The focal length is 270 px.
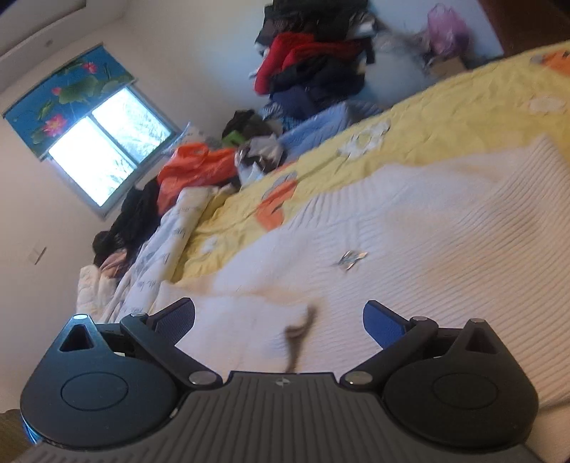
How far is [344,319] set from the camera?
20.0cm

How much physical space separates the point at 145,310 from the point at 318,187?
1.377 feet

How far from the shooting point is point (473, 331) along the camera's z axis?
6.8 centimetres

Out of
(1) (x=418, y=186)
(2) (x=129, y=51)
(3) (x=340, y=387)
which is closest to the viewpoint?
(3) (x=340, y=387)

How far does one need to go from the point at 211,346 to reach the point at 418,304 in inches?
8.22

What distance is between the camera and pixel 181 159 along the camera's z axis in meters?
0.840

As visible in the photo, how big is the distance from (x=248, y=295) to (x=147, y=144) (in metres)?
2.313

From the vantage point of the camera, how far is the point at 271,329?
22.4cm

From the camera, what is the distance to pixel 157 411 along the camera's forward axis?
41mm

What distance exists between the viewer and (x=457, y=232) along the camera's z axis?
17.3 centimetres

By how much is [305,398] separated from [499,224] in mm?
192

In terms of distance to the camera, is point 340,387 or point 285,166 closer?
point 340,387

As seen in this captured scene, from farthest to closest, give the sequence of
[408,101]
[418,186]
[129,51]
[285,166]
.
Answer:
[129,51] > [285,166] > [408,101] > [418,186]

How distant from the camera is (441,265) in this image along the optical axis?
0.542 ft

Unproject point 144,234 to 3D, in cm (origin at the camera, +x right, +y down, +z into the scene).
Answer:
(-52.6, -1.2, 92.5)

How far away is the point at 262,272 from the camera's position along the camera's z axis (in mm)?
319

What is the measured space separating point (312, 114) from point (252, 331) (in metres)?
1.268

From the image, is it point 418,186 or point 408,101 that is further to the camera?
point 408,101

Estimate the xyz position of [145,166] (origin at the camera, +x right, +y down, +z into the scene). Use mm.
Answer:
(-1163, -609, 2010)

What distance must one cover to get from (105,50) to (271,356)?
305.6cm

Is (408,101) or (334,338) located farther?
(408,101)

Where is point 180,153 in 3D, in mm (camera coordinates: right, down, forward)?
(-353, -295, 849)

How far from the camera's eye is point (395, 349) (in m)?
0.068
